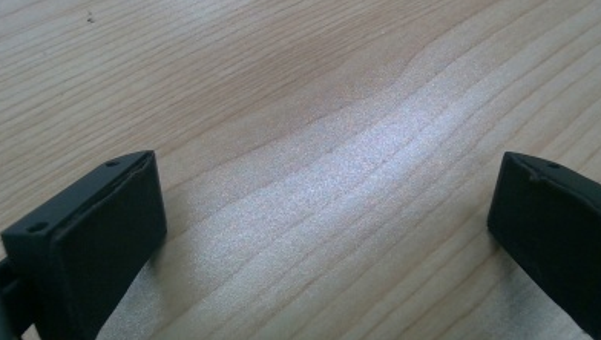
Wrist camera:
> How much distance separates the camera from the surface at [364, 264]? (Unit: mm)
I'd estimate 93 millimeters.
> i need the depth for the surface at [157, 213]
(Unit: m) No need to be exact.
It's about 0.08 meters away.
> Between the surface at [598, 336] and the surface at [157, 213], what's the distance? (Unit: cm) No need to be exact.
Best guess: 9 centimeters.
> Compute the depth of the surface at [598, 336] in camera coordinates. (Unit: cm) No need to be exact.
Close to 6 centimeters.
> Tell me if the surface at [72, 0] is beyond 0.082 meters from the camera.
Yes
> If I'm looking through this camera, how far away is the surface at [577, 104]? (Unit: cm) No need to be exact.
I'd estimate 11 centimeters.
